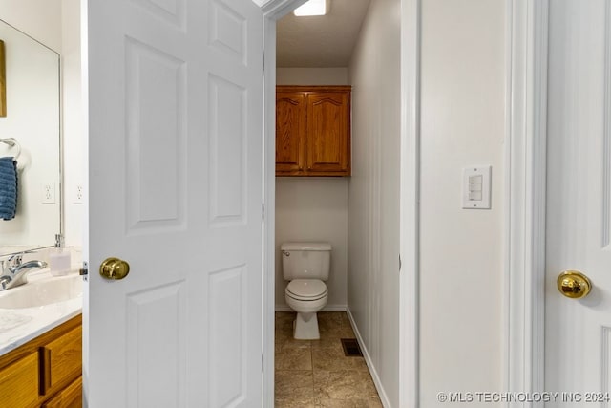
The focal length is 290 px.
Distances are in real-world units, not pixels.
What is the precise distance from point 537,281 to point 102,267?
1.15 meters

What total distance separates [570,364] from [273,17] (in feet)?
5.62

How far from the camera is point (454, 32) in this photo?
0.84 m

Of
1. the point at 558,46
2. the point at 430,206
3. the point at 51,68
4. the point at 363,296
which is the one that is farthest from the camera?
the point at 363,296

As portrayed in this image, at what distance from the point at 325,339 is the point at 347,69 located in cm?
265

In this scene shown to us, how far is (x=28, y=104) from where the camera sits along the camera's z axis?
1.31 metres

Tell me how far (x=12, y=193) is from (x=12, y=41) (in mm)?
647

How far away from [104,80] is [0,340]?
73 cm

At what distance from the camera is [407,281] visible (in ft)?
3.23

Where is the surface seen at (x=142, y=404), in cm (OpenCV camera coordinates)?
(-53, 66, 96)

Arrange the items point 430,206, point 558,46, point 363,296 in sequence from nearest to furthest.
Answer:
point 558,46 < point 430,206 < point 363,296

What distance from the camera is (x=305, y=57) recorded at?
288 centimetres

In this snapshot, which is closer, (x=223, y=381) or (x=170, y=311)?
(x=170, y=311)

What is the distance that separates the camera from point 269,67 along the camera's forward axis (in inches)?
57.7

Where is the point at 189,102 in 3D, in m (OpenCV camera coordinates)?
(-0.43, -0.37, 1.08)

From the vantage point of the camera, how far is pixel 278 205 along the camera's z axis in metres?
3.13

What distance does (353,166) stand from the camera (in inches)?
110

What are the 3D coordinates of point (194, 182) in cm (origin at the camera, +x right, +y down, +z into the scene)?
(-42, -8, 110)

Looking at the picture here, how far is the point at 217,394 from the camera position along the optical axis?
121cm

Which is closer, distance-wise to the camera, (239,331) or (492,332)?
(492,332)

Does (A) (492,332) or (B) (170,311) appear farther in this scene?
(B) (170,311)

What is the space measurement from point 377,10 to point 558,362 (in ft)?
6.37

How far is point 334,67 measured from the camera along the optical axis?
10.2 ft
